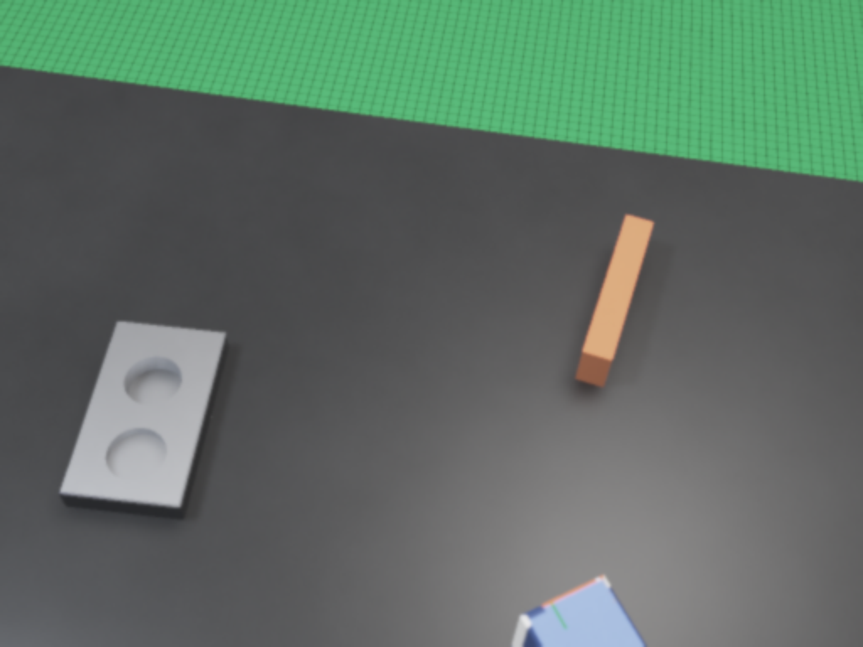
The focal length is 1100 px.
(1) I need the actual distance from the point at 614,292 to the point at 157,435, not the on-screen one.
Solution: 161 mm.
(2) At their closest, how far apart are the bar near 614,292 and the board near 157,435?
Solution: 121 mm.
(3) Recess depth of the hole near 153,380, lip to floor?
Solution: 8 mm.
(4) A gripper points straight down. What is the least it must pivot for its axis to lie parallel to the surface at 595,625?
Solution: 90°.
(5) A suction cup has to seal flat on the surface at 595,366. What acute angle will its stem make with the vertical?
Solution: 90°.
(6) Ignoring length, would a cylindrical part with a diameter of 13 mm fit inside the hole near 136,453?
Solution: Yep.
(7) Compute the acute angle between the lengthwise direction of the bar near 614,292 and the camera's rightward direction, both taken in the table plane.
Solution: 71°.
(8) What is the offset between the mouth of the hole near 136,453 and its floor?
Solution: 4 mm.
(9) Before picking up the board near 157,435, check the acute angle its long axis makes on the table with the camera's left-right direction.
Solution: 84°.
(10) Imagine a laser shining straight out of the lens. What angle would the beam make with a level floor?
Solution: 55°.
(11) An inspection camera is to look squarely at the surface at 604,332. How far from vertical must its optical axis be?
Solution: 0°.
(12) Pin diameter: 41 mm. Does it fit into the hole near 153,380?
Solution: Nope.
